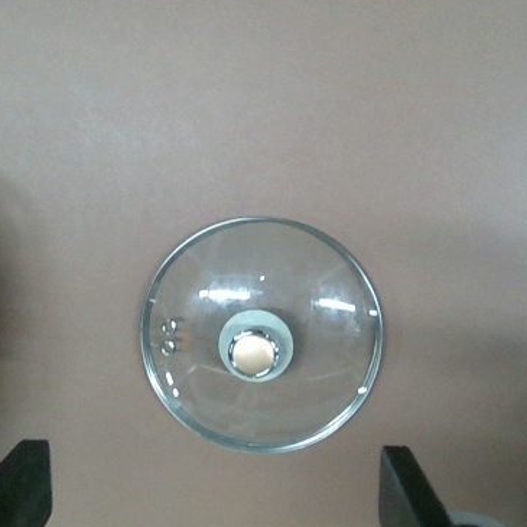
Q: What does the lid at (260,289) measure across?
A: 24.4 centimetres
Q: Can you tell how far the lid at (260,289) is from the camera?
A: 55.5 centimetres
